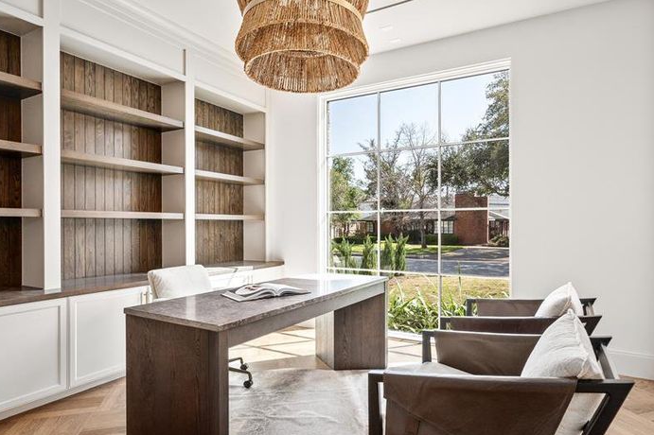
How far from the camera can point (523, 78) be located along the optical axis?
375 cm

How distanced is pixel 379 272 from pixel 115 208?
2.53 metres

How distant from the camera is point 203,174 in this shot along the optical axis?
429cm

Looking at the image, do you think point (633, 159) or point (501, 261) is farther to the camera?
point (501, 261)

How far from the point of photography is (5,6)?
2.81 meters

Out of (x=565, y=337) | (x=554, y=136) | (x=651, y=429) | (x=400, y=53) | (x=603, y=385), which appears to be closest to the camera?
(x=603, y=385)

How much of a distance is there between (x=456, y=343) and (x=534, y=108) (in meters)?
2.45

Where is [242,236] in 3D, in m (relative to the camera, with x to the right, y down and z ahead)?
(-0.99, 0.23, 5.29)

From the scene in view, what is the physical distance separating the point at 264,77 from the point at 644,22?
2882 mm

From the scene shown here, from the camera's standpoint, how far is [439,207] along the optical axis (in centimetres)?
420

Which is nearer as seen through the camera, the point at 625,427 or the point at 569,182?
the point at 625,427

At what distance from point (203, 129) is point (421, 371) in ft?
10.4

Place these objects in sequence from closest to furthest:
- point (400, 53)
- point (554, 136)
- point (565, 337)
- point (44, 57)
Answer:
1. point (565, 337)
2. point (44, 57)
3. point (554, 136)
4. point (400, 53)

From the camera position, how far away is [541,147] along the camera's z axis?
3.65 m

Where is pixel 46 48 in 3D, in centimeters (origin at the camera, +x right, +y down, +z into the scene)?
(-186, -112, 303)

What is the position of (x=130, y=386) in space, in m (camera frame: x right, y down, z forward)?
(-0.99, 0.85, 2.26)

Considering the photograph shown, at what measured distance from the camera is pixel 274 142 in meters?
5.15

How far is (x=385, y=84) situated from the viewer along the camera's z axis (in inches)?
177

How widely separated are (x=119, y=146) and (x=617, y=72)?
4.07 metres

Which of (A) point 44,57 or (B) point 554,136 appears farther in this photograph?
(B) point 554,136

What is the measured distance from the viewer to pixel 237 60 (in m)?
4.63

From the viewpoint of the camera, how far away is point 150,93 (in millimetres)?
4158

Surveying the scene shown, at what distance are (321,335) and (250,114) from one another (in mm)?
2787
